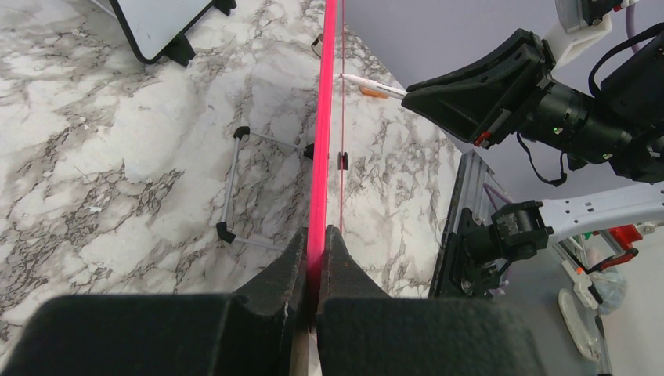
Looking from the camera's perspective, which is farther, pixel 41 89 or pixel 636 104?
pixel 41 89

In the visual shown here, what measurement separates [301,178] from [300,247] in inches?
14.13

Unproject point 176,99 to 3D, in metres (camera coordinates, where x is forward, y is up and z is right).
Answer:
(0.400, 0.110, -0.188)

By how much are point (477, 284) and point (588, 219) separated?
203 mm

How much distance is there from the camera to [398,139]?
672mm

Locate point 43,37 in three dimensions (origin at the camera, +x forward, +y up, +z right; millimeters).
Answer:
(336, 154, -292)

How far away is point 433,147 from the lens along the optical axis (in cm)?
74.9

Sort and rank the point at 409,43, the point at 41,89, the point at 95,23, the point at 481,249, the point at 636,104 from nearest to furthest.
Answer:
the point at 636,104 → the point at 41,89 → the point at 95,23 → the point at 481,249 → the point at 409,43

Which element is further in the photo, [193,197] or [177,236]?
[193,197]

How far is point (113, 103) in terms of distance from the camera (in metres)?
0.351

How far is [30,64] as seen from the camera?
1.042 ft

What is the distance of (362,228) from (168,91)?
31.1 centimetres

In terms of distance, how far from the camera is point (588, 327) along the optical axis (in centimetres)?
85.2

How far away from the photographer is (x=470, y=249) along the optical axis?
616 millimetres

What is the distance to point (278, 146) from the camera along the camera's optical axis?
1.534 ft

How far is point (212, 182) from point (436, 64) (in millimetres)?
598

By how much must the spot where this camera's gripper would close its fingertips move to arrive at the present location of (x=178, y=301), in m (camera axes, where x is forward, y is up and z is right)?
(-0.115, 0.008, -0.008)

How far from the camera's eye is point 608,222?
50.4cm

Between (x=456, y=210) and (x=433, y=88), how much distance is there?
0.400 m

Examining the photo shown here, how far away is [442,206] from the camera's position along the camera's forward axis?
2.200ft

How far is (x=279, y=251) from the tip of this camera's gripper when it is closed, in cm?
26.2

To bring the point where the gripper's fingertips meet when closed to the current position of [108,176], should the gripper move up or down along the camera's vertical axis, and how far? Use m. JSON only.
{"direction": "up", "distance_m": 0.034}

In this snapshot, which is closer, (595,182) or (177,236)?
(177,236)

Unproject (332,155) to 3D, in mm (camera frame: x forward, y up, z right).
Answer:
(528, 57, -4)

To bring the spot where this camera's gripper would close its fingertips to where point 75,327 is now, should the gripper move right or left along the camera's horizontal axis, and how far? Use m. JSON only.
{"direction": "left", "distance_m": 0.017}

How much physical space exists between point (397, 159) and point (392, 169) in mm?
34

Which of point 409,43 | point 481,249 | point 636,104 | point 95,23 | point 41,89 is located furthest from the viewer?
point 409,43
